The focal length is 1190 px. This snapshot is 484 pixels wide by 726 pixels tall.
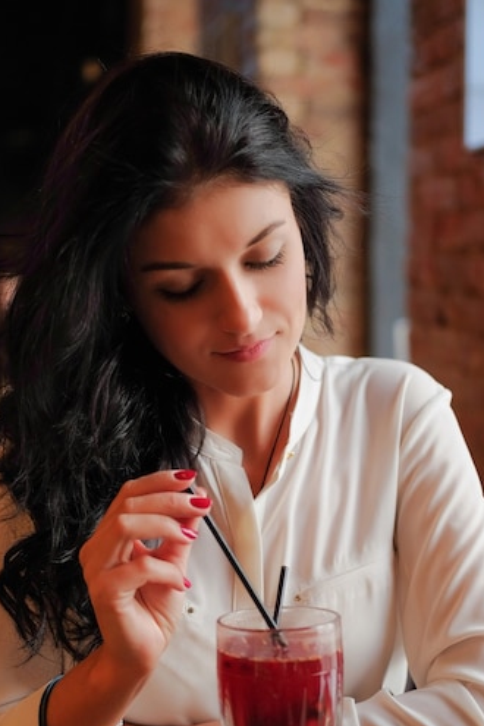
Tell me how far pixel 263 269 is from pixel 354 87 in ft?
12.0

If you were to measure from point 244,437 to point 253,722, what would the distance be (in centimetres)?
64

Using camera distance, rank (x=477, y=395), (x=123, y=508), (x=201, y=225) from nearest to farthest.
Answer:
(x=123, y=508), (x=201, y=225), (x=477, y=395)

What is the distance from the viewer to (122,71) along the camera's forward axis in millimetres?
1521

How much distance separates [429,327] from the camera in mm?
3854

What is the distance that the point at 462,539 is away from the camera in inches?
61.4

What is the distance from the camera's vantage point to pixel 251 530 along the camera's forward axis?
1.61 meters

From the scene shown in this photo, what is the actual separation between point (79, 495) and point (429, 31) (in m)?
2.64

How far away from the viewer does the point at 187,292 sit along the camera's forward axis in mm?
1494

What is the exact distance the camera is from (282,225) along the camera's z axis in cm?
149

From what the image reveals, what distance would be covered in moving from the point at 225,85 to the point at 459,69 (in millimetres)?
2127

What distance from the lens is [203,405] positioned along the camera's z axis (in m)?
1.72

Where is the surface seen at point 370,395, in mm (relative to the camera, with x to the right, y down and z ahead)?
(187, 47, 1741)

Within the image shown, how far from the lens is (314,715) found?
1.12m

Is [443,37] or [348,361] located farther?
[443,37]

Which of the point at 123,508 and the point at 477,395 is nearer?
the point at 123,508

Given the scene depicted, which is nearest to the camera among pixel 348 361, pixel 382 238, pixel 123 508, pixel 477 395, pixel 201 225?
pixel 123 508

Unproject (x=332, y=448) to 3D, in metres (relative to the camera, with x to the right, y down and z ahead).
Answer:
(0.13, 0.12, 1.70)

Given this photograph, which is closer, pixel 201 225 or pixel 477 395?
pixel 201 225

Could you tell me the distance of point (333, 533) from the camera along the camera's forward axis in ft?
5.37

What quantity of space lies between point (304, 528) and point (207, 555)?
0.14m

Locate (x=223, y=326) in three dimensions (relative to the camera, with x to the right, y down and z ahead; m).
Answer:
(-0.02, -0.04, 1.47)

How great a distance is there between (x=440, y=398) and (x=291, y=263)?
366 millimetres
